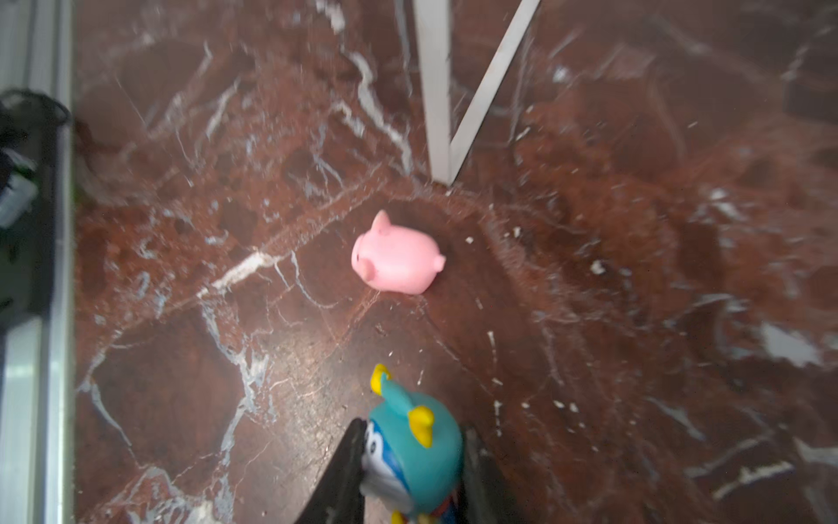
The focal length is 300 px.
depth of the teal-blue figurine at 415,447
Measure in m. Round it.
0.07 m
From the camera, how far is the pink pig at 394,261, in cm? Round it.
14 cm
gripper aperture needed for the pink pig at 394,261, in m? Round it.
0.04 m
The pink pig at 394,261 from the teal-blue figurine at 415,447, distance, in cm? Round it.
8 cm
